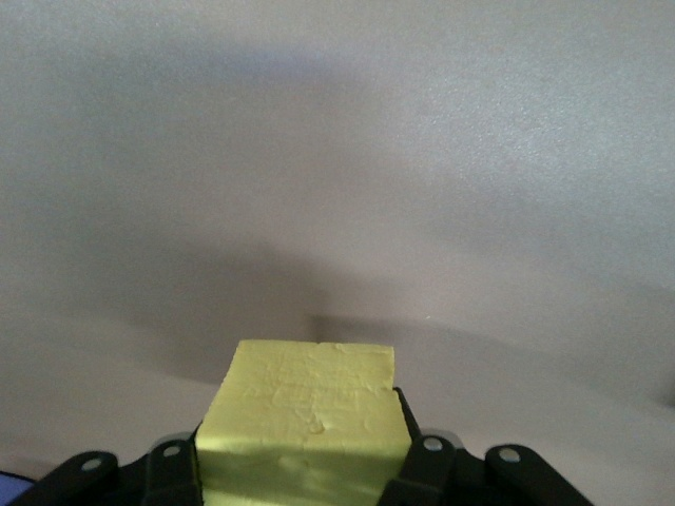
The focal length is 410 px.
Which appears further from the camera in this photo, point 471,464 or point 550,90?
point 550,90

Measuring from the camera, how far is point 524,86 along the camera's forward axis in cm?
16.9

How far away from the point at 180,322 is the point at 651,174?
9.20 inches

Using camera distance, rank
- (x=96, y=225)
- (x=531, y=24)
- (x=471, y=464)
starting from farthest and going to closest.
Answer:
(x=96, y=225) > (x=531, y=24) > (x=471, y=464)

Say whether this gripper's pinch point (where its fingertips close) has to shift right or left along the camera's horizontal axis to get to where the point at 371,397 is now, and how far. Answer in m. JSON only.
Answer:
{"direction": "right", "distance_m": 0.021}

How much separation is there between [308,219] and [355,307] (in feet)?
0.167

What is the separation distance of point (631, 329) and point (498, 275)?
0.253ft

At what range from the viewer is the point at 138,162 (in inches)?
7.24

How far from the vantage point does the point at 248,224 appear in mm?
192

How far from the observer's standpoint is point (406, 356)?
21.5 cm

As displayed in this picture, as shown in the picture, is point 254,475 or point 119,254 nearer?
point 254,475

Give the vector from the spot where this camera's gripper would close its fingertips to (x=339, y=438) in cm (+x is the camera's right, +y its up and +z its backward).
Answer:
(1.1, 0.9, 5.1)

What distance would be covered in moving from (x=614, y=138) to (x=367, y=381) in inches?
5.83

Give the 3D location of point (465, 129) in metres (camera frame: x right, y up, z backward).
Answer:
(0.054, 0.054, -0.175)

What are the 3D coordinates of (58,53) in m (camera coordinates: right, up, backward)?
(-0.118, 0.084, -0.169)

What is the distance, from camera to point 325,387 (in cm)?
13.4

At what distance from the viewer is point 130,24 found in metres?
0.165

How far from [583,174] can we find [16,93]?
0.251 meters

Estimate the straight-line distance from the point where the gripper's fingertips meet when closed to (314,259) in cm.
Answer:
6.7

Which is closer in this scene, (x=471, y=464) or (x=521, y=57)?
(x=471, y=464)

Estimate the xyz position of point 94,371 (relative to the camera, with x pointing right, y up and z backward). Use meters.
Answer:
(-0.133, -0.063, -0.218)

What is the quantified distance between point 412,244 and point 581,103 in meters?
0.092

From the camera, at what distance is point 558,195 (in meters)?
0.184

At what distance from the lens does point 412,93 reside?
0.560 ft

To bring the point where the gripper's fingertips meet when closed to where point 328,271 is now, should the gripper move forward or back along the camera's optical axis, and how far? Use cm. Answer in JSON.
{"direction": "forward", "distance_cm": 3.6}

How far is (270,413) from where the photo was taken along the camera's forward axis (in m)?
0.120

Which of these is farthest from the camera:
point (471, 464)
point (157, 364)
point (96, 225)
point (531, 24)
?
point (157, 364)
